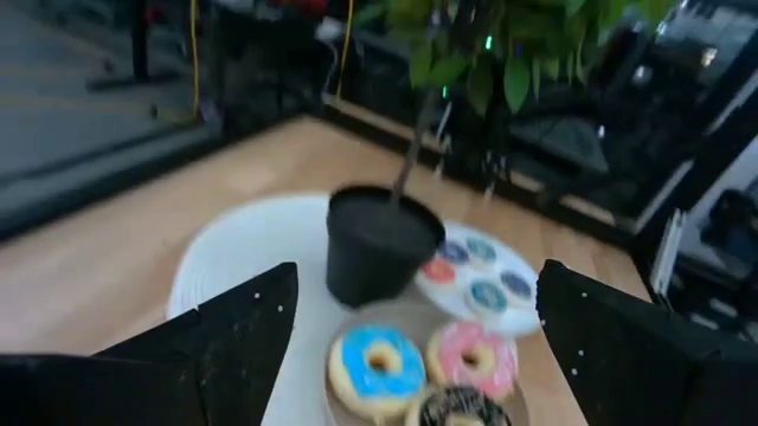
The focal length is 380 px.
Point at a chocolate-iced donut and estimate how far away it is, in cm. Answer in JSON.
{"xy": [456, 406], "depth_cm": 28.9}
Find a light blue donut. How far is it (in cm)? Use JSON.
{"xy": [374, 383], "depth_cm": 29.8}
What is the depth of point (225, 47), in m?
2.045
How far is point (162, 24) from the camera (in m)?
3.089
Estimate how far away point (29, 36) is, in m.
2.514
